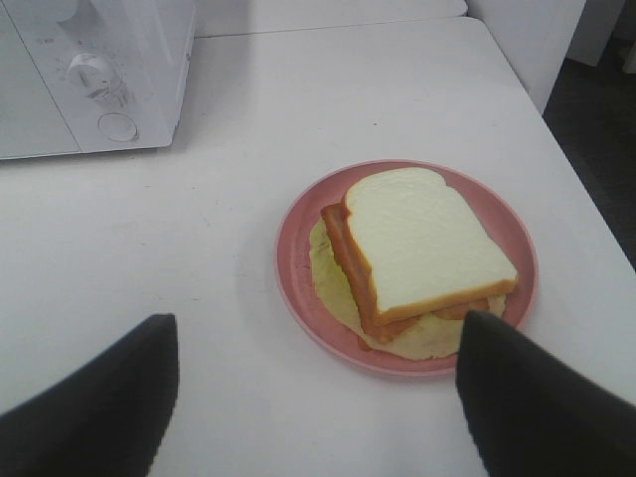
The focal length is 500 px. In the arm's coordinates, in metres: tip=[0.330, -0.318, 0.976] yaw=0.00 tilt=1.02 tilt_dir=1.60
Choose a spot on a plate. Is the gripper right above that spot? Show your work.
Plate: at (299, 269)
Going straight down, the gripper lands: below the picture
Offset right in the picture ≈ -0.019 m
Offset up in the picture ≈ 0.171 m
Picture right, in the arm's axes = (cos(yaw), sin(yaw)) = (cos(0.00), sin(0.00)) = (1.000, 0.000)
Picture up, in the arm's axes = (-sin(yaw), cos(yaw)) = (0.000, 1.000)
Move = offset right × picture right + offset up × picture up = -0.019 × (1.000, 0.000) + 0.171 × (0.000, 1.000) = (-0.019, 0.171) m
Goal = tip + move = (0.330, -0.318) + (-0.019, 0.171) = (0.311, -0.147) m
Length of the move = √((-0.019)² + 0.171²) = 0.172 m
Lined up (within 0.02 m)? 0.172 ≥ 0.02, so no
